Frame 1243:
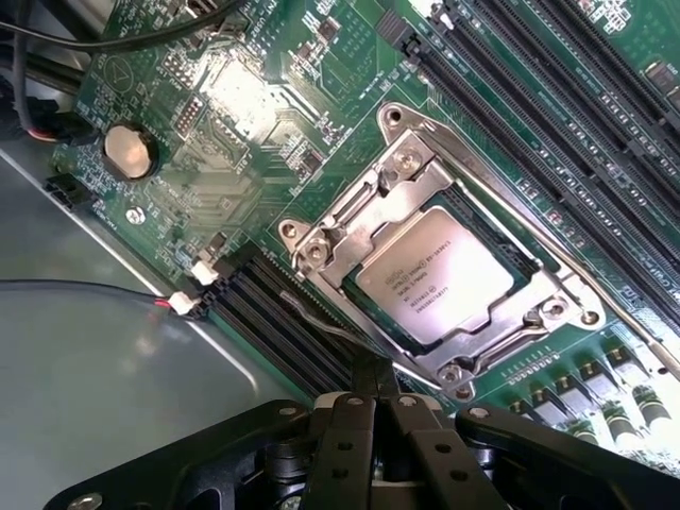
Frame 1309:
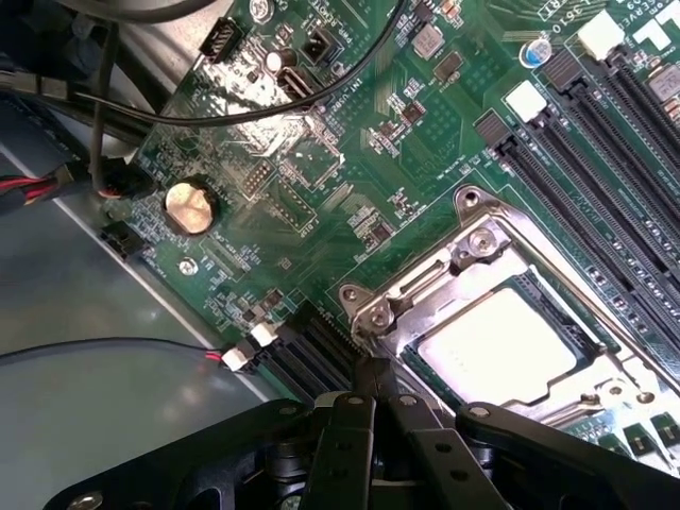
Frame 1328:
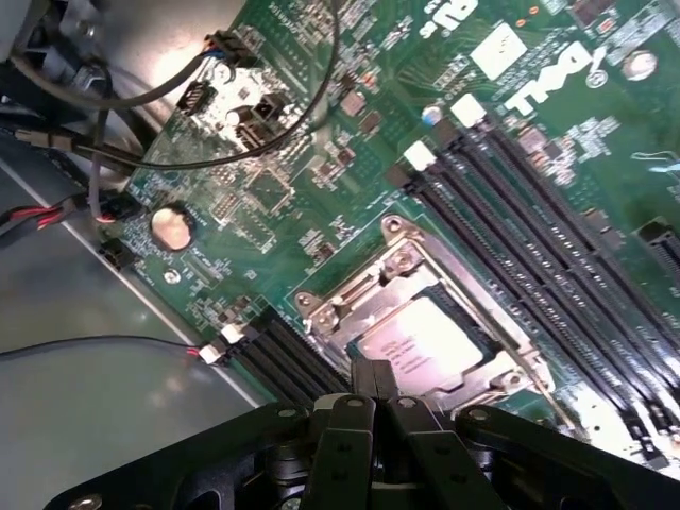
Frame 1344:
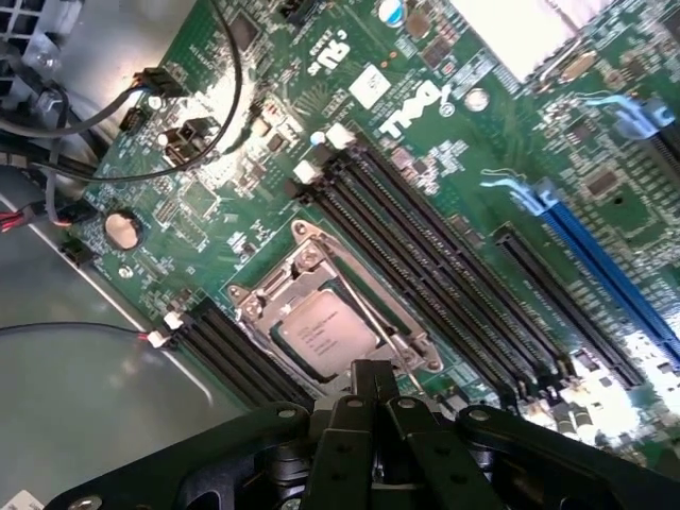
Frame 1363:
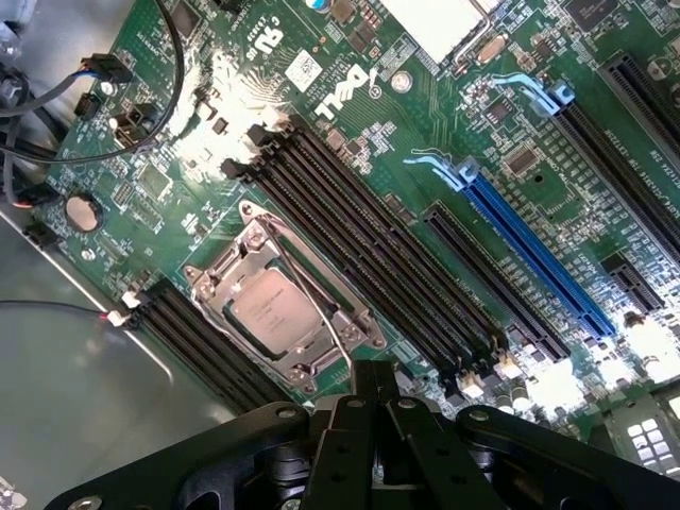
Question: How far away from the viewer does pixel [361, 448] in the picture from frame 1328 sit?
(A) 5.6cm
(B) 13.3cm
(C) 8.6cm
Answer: C

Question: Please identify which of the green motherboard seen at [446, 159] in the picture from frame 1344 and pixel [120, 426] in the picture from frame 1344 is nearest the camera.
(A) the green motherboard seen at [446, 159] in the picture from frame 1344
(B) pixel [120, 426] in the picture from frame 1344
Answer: A

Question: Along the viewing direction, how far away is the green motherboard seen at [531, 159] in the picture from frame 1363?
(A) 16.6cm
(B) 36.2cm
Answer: A

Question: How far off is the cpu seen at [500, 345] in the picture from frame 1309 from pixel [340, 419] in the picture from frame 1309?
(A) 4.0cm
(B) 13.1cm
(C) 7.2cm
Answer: C

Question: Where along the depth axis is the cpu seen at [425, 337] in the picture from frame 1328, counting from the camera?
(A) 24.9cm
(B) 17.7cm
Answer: B

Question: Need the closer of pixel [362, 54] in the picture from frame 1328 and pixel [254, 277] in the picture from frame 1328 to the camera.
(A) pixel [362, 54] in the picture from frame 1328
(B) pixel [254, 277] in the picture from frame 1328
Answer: A

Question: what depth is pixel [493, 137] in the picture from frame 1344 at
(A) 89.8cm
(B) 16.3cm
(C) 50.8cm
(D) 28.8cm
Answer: B

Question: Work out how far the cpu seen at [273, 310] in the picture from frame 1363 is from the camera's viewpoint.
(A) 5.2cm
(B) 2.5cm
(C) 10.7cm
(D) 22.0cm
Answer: D

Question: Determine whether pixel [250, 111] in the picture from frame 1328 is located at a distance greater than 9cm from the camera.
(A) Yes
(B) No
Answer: A

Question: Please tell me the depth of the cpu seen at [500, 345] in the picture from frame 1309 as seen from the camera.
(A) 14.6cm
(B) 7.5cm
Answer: A

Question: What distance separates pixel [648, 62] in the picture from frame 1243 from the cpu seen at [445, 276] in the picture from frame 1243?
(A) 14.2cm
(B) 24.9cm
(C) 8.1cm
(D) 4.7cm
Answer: C

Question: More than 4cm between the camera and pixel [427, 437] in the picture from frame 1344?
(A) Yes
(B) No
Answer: A

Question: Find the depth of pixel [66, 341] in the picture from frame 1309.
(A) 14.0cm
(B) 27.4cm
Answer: A

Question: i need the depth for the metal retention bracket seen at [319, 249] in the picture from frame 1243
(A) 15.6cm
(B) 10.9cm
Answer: A

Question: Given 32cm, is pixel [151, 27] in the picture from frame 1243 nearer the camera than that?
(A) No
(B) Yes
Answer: B

